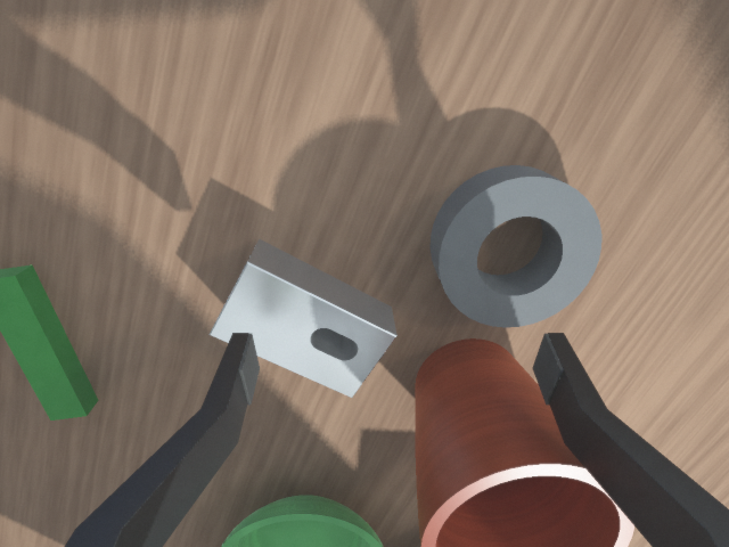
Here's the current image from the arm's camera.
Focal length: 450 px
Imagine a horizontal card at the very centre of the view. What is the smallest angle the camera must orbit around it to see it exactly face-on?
Around 25 deg.

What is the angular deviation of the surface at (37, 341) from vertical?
Around 90 deg.

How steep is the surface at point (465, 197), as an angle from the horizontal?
Around 89 deg.

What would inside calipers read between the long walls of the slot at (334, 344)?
Around 1 cm.

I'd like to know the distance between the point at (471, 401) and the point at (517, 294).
Around 5 cm.

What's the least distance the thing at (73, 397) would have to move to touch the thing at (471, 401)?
Around 15 cm.

